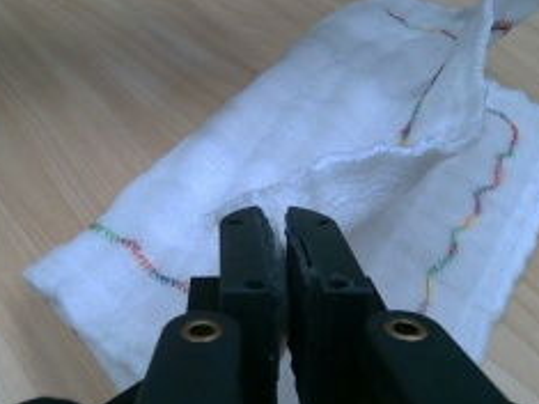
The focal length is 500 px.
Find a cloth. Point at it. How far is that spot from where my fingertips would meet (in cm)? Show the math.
Where the fingertips would meet: at (272, 242), depth ≈ 11.2 cm
Cloth: at (347, 136), depth ≈ 23.1 cm
Forward = object depth - fingertip depth = 23.1 - 11.2 = 11.9 cm
Right of the fingertips ≈ 4.4 cm
Down from the fingertips ≈ -4.2 cm
Distance = sqrt(forward^2 + right^2 + down^2) = sqrt(11.9^2 + 4.4^2 + (-4.2)^2) = 13.4 cm
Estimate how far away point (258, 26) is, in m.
0.297
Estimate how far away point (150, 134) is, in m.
0.235
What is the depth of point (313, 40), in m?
0.279
